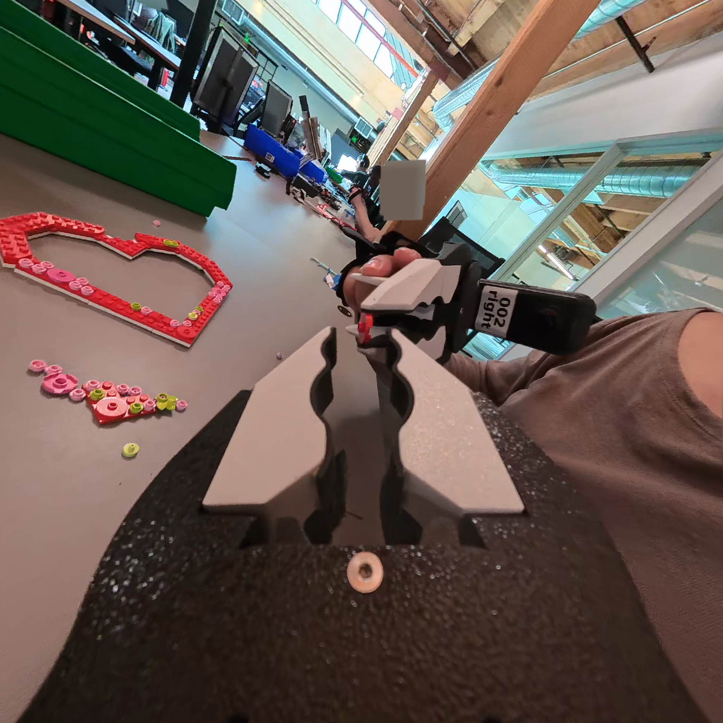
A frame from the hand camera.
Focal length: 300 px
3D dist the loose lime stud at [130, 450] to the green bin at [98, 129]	433mm
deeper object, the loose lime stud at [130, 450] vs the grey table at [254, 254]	the grey table
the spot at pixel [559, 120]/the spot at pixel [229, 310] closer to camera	the spot at pixel [229, 310]
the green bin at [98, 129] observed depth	377mm
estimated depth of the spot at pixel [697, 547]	168mm
